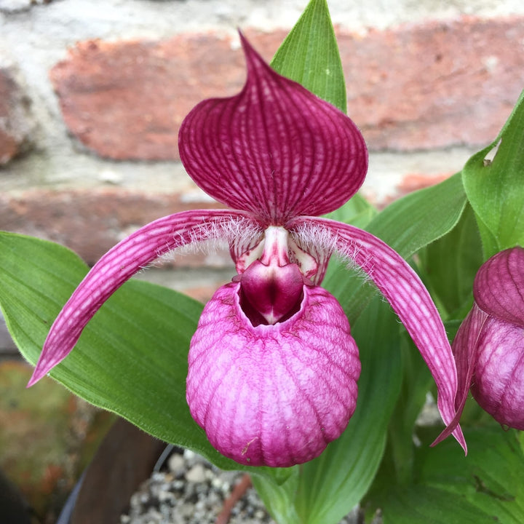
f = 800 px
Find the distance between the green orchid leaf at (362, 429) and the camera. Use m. 0.214 metres
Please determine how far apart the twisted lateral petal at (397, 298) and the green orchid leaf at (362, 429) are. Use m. 0.057 metres
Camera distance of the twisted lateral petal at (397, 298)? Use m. 0.171 metres
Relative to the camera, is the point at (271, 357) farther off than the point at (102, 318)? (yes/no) no
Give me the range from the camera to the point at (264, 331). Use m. 0.169 metres
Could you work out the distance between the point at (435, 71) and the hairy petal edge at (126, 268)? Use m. 0.158 metres
